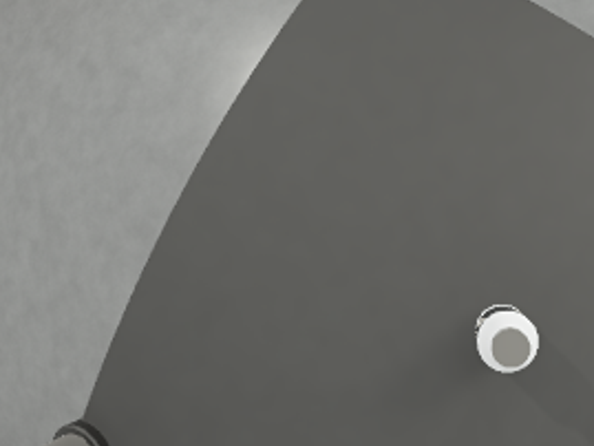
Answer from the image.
Ranking the bottle near (506, 338) and the point at (292, 396) by distance from the camera, which comes out farther?
a. the point at (292, 396) b. the bottle near (506, 338)
a.
nearer the camera? the point at (268, 431) or the point at (570, 197)
a. the point at (570, 197) b. the point at (268, 431)
a.
Say the depth of the point at (297, 137).
a. 107.4 centimetres b. 54.6 centimetres c. 211.5 centimetres
b.
